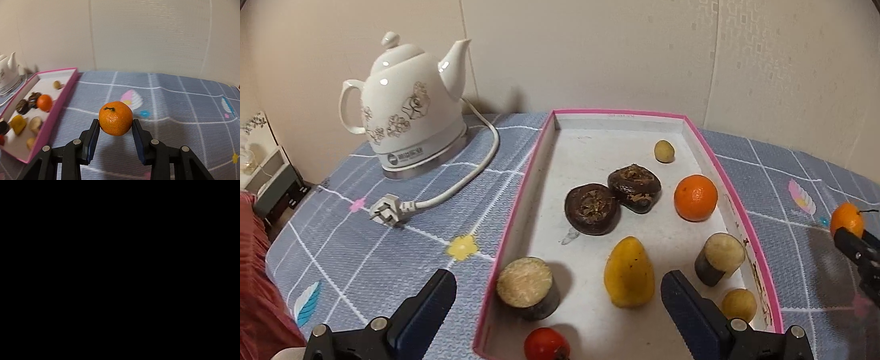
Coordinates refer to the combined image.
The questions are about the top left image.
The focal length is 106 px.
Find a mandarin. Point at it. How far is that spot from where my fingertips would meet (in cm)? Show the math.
Where the fingertips would meet: pixel (116, 122), depth ≈ 12.9 cm
Mandarin: pixel (115, 118), depth ≈ 10.4 cm
Ahead = object depth - fingertip depth = 10.4 - 12.9 = -2.5 cm
Right of the fingertips ≈ -0.1 cm
Down from the fingertips ≈ -1.1 cm
Total distance = sqrt(ahead^2 + right^2 + down^2) = sqrt((-2.5)^2 + (-0.1)^2 + (-1.1)^2) = 2.7 cm
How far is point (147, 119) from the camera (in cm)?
18.0
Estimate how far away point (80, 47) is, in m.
0.32
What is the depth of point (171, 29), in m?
0.24
